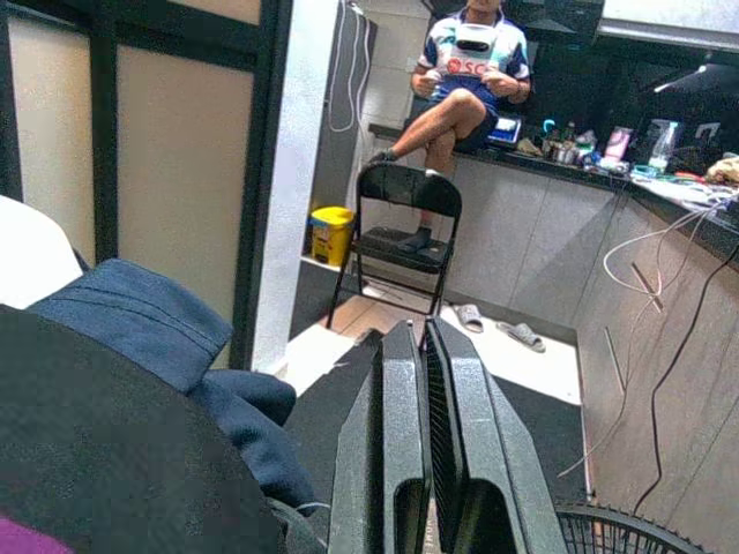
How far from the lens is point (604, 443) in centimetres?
119.4

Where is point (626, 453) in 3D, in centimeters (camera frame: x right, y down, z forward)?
(56.5, 39.8, 102.9)

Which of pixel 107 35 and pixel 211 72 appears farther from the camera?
pixel 211 72

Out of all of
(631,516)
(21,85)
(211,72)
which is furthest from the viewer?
(211,72)

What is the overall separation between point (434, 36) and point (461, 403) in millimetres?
2010

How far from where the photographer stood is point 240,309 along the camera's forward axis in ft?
3.652

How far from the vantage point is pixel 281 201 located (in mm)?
1112

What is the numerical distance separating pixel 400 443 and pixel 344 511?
0.041 feet

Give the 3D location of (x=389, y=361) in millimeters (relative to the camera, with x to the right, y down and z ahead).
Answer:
(3, 16, 83)

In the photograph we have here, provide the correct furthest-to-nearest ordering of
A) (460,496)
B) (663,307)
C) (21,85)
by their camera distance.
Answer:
(663,307)
(21,85)
(460,496)

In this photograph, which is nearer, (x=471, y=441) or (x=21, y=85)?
(x=471, y=441)

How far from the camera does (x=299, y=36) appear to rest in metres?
0.999

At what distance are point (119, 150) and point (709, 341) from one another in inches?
43.02

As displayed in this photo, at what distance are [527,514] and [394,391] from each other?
0.026 m

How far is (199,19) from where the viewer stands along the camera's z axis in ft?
2.739

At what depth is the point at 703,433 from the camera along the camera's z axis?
0.753m

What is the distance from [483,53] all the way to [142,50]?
1361mm

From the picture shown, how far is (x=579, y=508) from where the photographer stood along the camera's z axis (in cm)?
46.6

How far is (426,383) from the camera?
0.272ft

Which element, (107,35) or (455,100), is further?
(455,100)

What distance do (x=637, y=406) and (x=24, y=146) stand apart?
1.273 m

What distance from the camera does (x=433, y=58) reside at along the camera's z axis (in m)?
1.869

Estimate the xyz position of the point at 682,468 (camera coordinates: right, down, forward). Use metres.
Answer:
(0.521, 0.326, 0.778)
